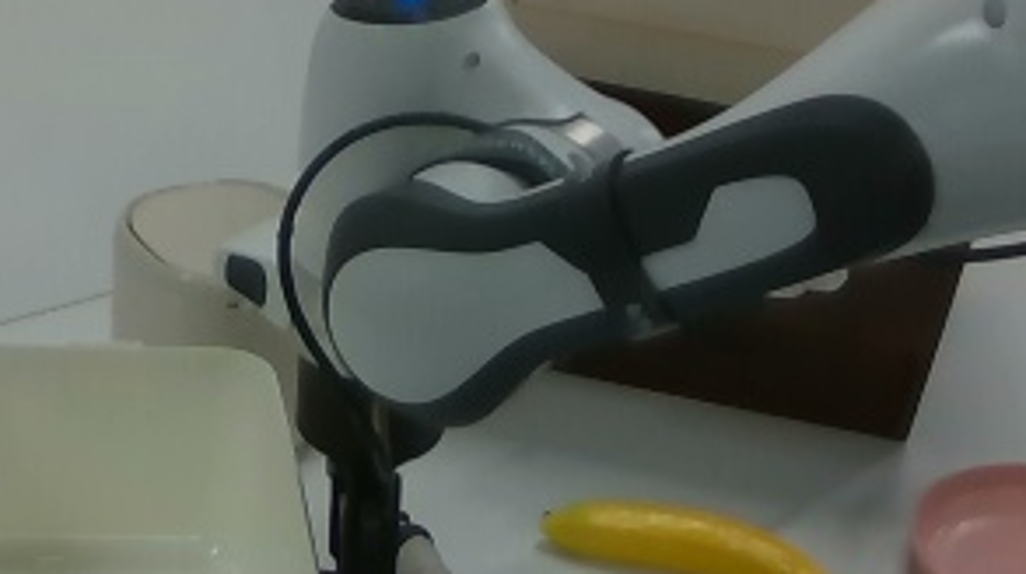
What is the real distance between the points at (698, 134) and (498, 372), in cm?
12.5
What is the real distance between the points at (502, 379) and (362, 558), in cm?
20.8
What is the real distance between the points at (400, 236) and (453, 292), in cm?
3.2
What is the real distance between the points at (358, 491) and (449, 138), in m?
0.197
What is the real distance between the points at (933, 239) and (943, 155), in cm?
3.3
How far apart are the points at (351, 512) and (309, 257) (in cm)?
13.6
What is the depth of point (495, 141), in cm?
87.2
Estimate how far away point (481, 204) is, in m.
0.813
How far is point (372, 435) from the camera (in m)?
1.009
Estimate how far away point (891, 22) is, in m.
0.724
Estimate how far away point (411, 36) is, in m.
0.886
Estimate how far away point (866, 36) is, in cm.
72.7
